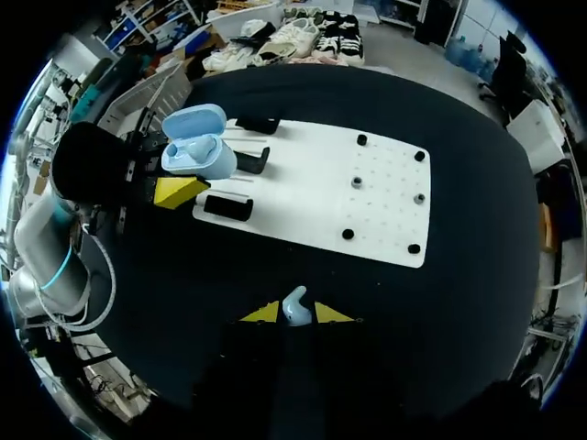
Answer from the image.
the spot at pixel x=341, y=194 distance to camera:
21.3 cm.
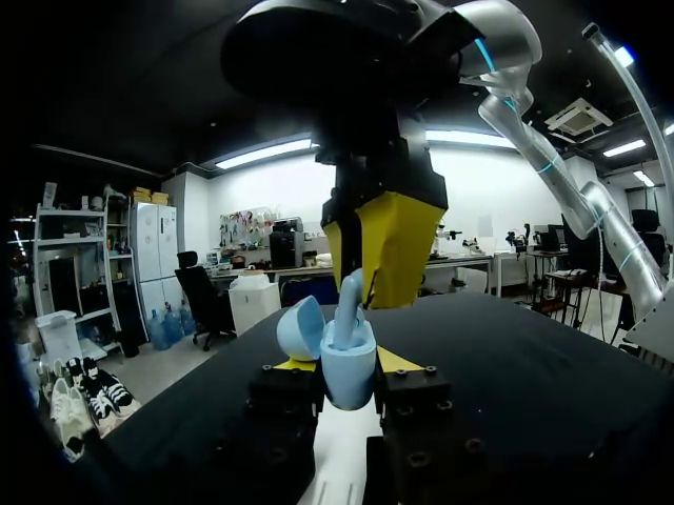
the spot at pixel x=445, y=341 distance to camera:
35.5 cm.
